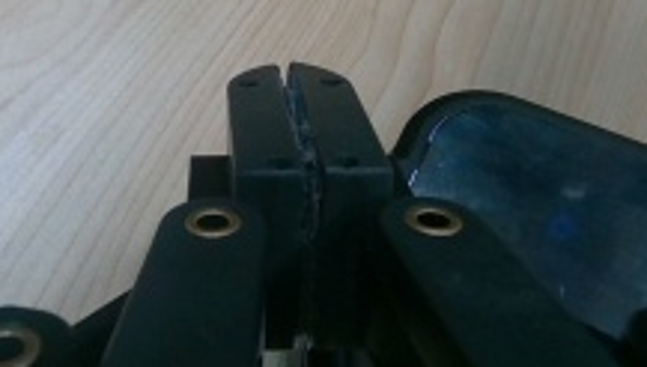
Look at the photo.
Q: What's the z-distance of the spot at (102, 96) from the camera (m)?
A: 0.205 m
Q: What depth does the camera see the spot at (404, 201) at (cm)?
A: 8.3 cm
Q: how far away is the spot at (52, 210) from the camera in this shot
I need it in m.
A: 0.186 m
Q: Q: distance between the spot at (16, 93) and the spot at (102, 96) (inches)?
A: 1.1 in
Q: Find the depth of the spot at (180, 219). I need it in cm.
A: 7.5 cm
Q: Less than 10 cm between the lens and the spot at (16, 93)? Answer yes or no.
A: No
